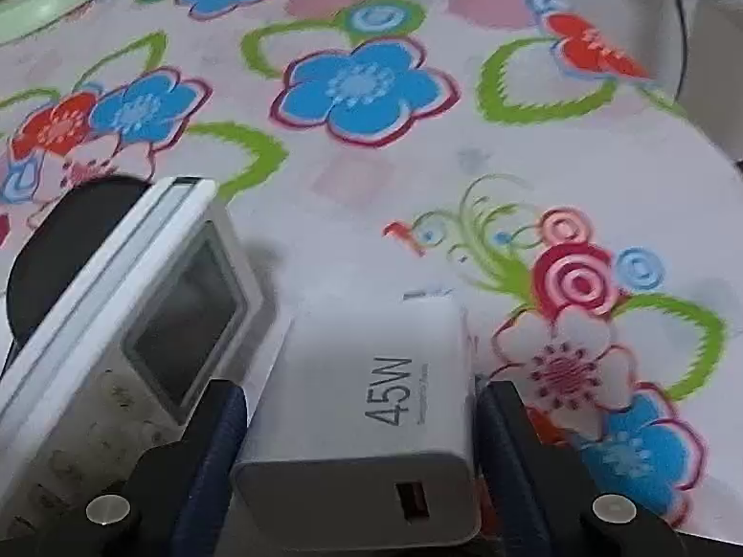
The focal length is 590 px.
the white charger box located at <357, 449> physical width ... 4.2 centimetres
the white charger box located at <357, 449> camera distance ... 9.9 centimetres
